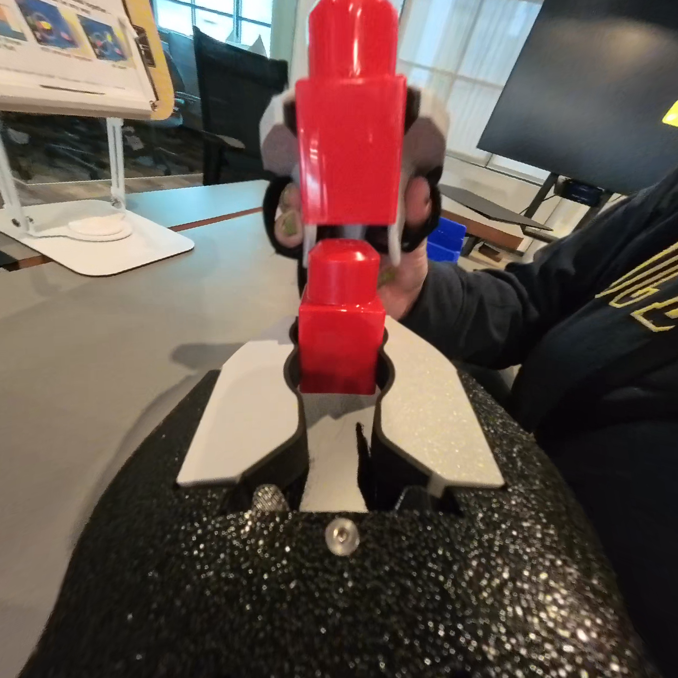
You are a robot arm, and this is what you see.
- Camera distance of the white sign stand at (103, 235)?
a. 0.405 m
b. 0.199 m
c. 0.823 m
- a.
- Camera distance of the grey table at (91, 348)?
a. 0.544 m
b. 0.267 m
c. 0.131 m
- b.
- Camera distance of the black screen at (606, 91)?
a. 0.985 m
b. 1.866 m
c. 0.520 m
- b.
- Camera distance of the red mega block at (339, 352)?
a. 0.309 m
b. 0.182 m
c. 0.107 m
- c.
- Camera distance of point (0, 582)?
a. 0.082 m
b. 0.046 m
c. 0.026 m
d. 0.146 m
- d.
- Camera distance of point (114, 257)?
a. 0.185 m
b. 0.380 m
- b.
